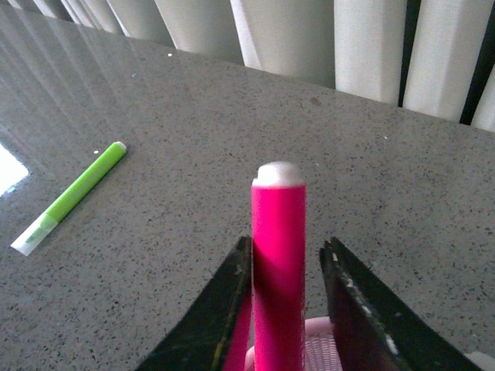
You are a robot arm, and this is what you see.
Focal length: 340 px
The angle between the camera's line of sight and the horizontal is 48 degrees.
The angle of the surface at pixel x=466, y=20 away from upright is 7 degrees.
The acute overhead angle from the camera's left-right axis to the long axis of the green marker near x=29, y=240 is 57 degrees.
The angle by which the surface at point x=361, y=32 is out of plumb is 11 degrees.
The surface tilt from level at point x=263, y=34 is 81 degrees.
